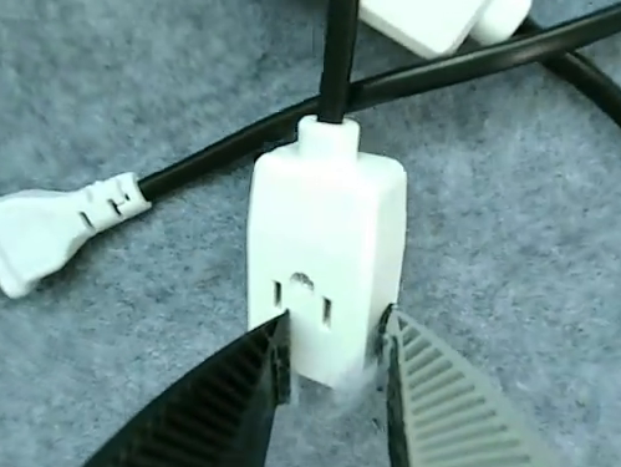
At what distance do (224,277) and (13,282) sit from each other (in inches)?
1.73

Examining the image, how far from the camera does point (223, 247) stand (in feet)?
0.390

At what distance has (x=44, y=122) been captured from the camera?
11.1 cm

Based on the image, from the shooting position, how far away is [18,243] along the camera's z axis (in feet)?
0.384

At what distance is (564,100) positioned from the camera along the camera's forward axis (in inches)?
4.11

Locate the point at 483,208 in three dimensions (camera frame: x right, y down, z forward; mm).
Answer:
(35, -5, 113)

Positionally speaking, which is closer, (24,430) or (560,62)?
(560,62)

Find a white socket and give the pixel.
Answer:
[326, 253]

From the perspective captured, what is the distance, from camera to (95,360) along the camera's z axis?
5.15 inches

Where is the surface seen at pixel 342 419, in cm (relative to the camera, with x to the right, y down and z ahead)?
(0.8, 4.5, 13.4)

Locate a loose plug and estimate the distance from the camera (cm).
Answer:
(31, 237), 11.6 cm

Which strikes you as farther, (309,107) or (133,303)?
(133,303)

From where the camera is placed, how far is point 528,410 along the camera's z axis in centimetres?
13.0

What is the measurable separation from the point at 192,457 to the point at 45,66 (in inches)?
2.96

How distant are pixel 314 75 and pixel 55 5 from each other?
0.155 ft

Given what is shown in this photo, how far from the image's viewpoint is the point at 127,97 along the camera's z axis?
108mm

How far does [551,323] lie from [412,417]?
0.155 ft

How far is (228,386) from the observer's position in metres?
0.100
